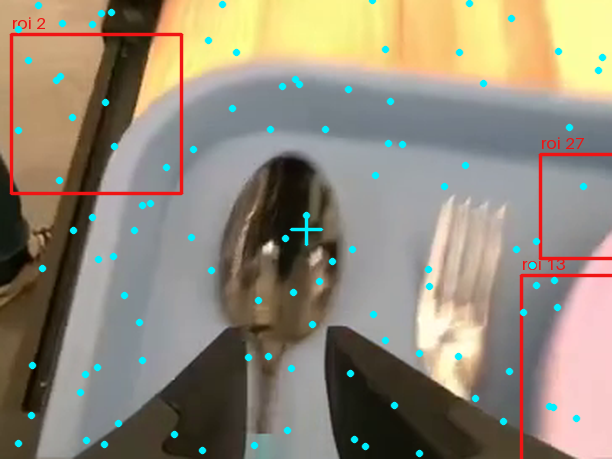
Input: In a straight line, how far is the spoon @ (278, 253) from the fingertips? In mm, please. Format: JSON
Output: {"estimate_mm": 72}
